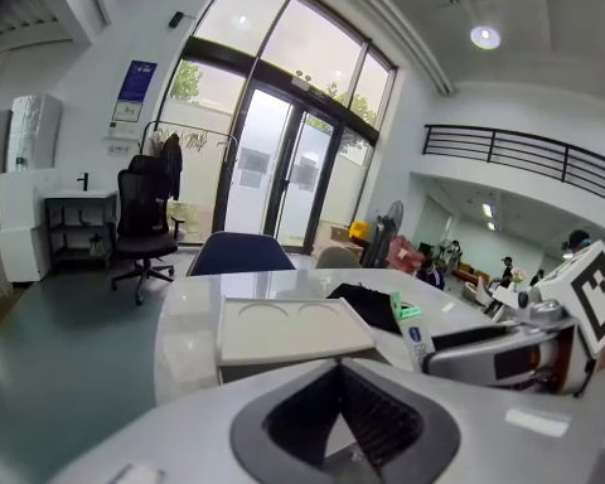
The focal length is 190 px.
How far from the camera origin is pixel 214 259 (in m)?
0.655

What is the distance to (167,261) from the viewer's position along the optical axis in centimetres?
202.4

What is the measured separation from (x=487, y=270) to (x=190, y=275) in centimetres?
647.6

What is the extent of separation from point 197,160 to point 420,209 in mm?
4919

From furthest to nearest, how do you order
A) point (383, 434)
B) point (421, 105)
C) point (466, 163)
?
1. point (421, 105)
2. point (466, 163)
3. point (383, 434)

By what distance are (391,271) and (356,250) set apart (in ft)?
6.547

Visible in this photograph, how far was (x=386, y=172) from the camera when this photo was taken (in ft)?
11.369

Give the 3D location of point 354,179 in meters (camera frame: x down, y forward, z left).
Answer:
(-1.220, 3.518, -0.975)

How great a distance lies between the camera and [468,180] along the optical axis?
9.308ft

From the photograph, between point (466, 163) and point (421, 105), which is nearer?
point (466, 163)

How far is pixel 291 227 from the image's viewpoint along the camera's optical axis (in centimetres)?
315.2

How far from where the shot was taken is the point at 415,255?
2922 mm

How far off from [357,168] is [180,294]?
3673mm

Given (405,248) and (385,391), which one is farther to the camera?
(405,248)

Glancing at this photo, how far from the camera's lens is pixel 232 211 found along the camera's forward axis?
8.677ft

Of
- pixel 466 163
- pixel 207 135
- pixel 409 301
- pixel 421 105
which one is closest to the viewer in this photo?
pixel 409 301

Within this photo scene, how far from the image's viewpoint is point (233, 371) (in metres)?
0.194

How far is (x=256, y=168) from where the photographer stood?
104.03 inches

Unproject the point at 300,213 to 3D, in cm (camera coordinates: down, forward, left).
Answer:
(-47.0, 316.3, 3.4)

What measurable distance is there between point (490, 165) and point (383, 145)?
2.132m

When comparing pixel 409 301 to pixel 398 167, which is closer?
pixel 409 301

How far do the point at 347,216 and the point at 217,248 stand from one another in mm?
3251

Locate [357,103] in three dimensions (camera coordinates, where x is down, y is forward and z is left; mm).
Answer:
(-2564, 3058, -908)
